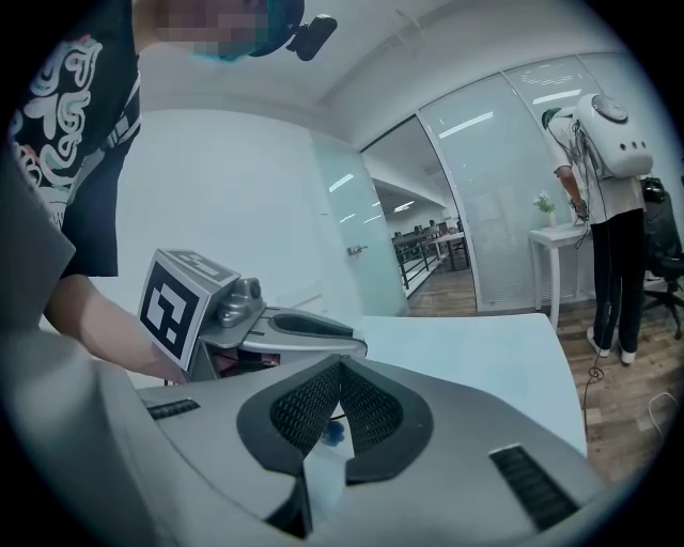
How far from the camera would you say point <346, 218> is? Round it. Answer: Point <346, 218> sits about 155 centimetres away.
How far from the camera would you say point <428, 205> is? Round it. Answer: Point <428, 205> sits about 330 centimetres away.
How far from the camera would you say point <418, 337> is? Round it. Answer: Point <418, 337> sits about 30 centimetres away.
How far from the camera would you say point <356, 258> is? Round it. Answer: Point <356, 258> sits about 155 centimetres away.
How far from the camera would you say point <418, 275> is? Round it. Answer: Point <418, 275> sits about 327 centimetres away.
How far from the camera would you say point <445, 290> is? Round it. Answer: Point <445, 290> sits about 233 centimetres away.
